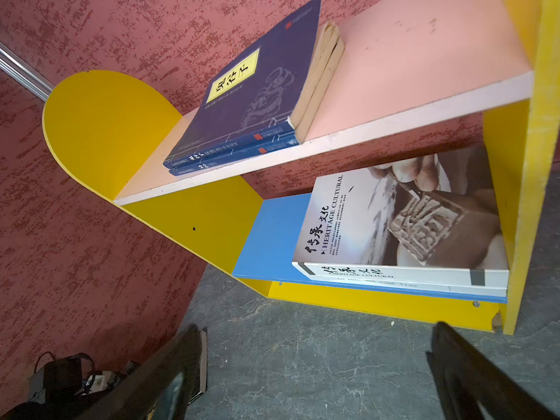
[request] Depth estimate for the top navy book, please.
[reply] 21.5 cm
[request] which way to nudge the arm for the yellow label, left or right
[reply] Left
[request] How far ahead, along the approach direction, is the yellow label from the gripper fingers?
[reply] 21.9 cm
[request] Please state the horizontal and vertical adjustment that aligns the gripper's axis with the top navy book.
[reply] Left by 5.7 cm, then up by 7.7 cm
